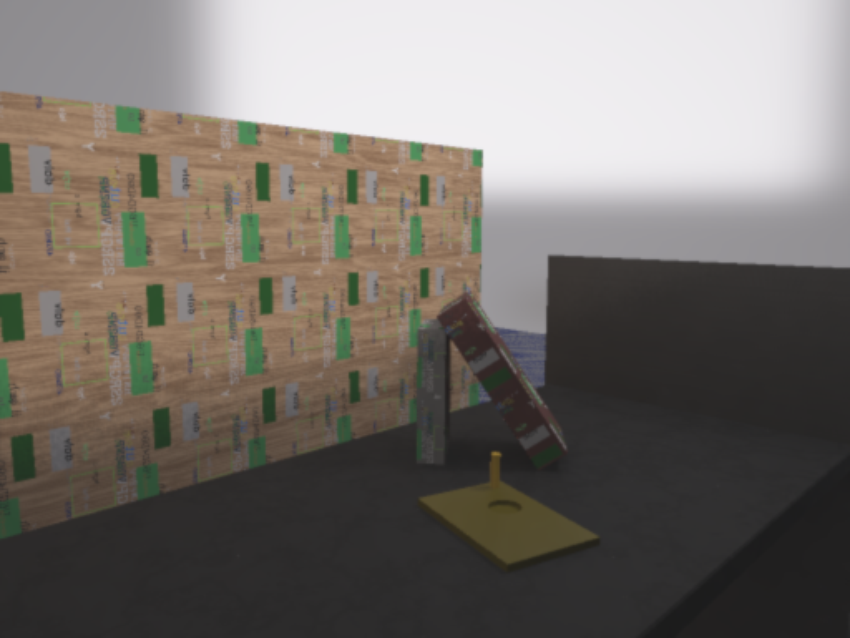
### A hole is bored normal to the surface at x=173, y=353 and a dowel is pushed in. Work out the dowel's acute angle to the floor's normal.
90°

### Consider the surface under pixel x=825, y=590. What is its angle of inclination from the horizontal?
90°

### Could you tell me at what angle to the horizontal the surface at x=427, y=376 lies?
90°

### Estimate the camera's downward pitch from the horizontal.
8°

